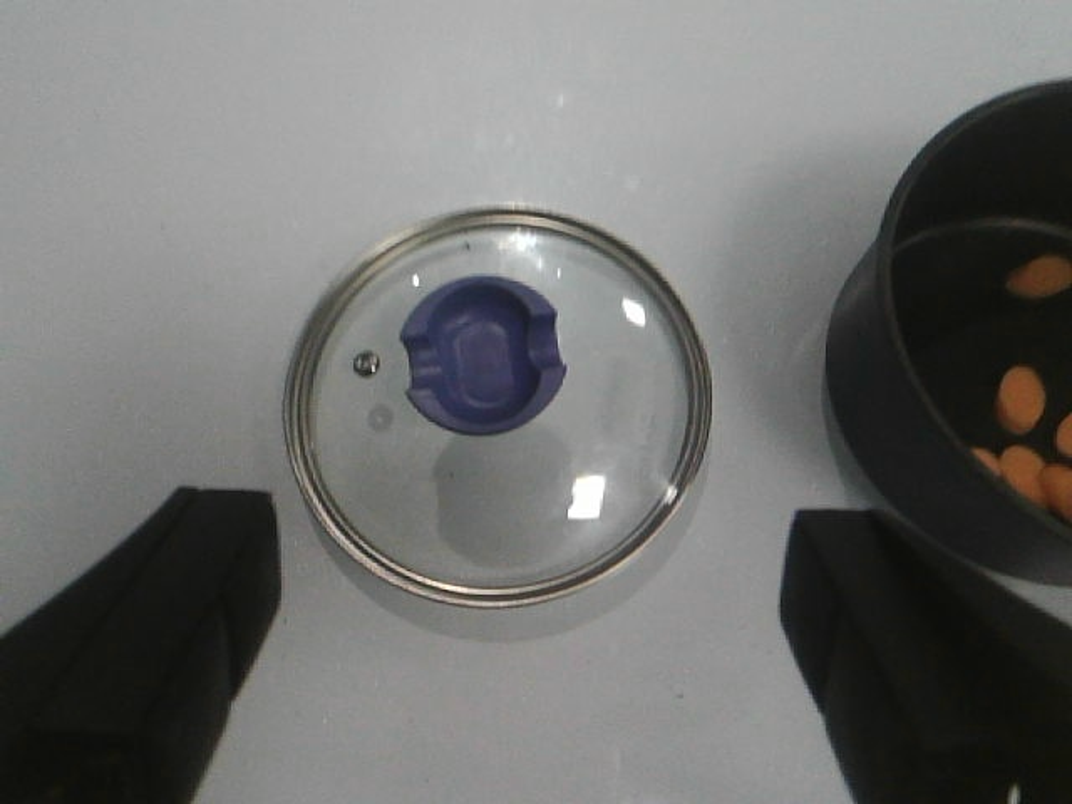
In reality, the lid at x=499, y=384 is 17.1 centimetres wide.
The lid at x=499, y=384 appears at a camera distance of 29.0 centimetres.
